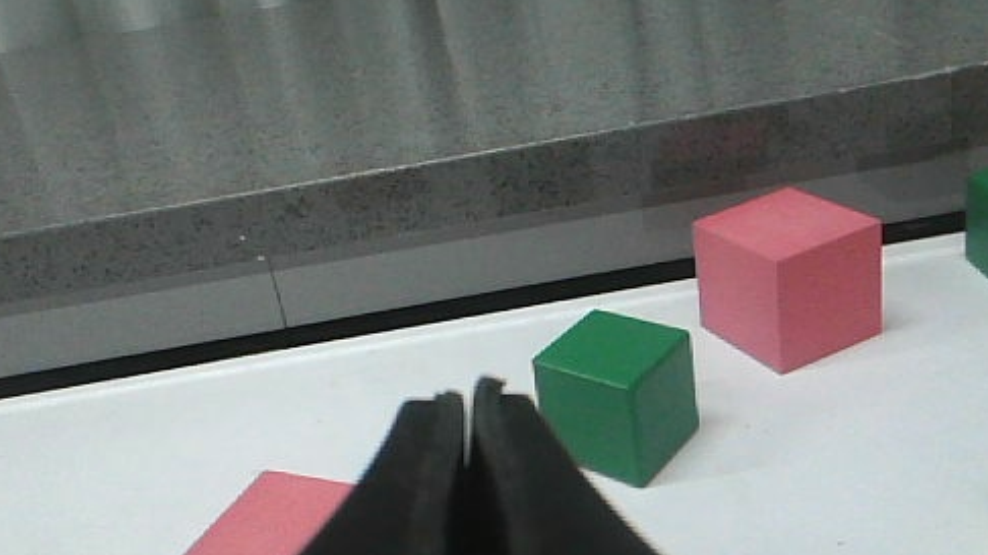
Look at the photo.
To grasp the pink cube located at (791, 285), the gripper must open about 8.2 cm.
